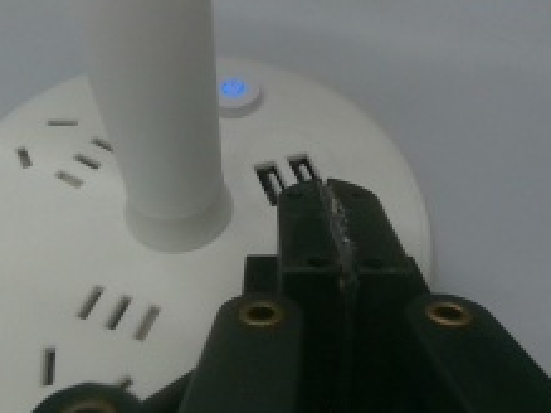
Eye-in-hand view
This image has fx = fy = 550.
Along the camera's viewing axis, the surface at (305, 162) is 13.6 centimeters out.
The depth at the small blue-lit button at (237, 91) is 14.5 centimeters.
The distance of the surface at (391, 263) from the small blue-lit button at (237, 91) is about 8.0 centimeters.
The z-distance from the camera to the white upright stem at (139, 59) is 8.1 centimeters.
Measured from the camera, the surface at (76, 361) is 10.3 centimeters away.
